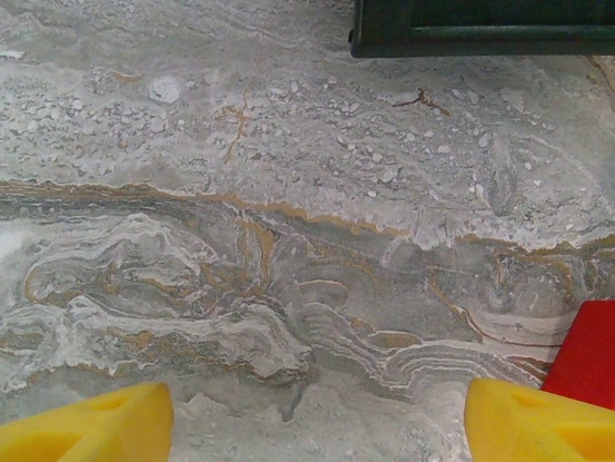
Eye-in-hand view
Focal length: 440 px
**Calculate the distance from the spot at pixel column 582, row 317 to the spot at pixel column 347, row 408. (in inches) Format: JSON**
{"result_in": 3.3}

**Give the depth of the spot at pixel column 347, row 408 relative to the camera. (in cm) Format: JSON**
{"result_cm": 13.7}

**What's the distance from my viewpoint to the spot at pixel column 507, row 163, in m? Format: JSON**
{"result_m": 0.157}

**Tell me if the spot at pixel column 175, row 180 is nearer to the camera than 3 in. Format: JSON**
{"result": false}

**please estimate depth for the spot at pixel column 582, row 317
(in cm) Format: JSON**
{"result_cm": 14.4}

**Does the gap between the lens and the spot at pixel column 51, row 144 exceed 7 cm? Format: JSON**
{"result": true}

